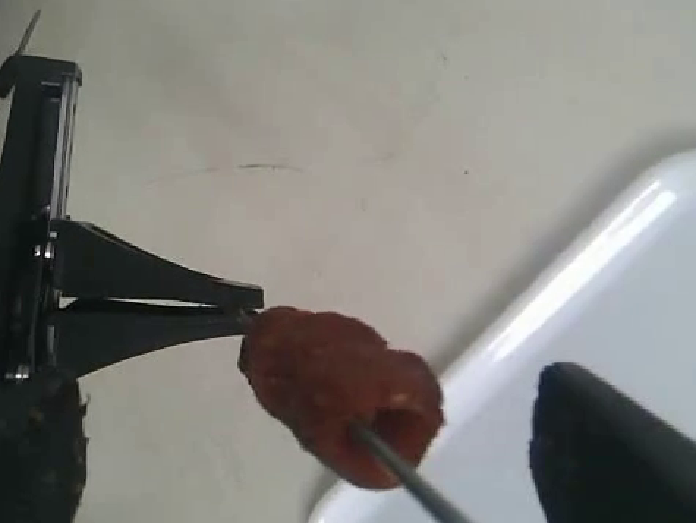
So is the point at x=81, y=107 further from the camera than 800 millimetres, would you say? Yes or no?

No.

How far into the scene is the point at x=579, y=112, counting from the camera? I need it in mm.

320

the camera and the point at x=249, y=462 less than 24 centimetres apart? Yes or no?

No.

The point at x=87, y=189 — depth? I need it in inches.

24.0

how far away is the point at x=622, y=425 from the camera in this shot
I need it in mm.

98

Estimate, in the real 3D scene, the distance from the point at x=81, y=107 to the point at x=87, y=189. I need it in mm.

102

